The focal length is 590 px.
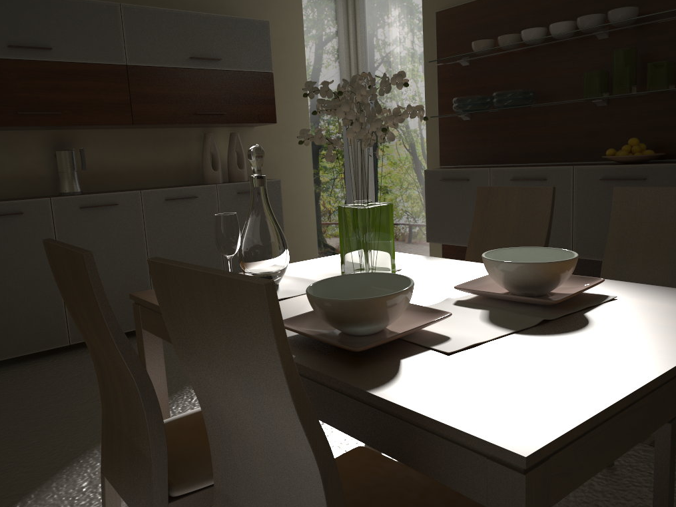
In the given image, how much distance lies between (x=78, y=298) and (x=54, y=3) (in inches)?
122

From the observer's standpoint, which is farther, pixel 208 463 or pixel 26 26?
pixel 26 26

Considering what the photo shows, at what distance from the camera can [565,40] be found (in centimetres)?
386

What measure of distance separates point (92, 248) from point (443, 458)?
3.55 m

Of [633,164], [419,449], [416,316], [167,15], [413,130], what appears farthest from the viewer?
[413,130]

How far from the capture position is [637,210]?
1981mm

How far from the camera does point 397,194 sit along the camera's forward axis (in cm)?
553

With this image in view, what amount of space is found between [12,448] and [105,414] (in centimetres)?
140

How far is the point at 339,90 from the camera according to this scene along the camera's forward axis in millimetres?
1449

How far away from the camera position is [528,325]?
127cm

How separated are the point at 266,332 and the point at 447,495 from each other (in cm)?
65

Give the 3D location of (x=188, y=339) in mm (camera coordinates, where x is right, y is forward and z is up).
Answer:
(-254, 1007, -147)

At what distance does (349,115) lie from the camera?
1.51 m

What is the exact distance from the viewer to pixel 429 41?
4818mm

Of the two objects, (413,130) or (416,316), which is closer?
(416,316)

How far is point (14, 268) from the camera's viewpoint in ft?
11.9

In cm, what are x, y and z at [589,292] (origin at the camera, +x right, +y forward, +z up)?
(64, 151, -10)

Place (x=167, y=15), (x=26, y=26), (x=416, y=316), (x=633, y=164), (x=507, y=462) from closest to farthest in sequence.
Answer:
1. (x=507, y=462)
2. (x=416, y=316)
3. (x=633, y=164)
4. (x=26, y=26)
5. (x=167, y=15)

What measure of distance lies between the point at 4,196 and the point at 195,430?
3055mm

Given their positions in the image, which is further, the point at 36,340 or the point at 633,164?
the point at 36,340

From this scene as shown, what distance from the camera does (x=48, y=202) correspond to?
3.72 metres

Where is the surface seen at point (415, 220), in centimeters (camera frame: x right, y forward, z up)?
(71, 539, 30)

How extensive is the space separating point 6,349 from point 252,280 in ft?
11.5
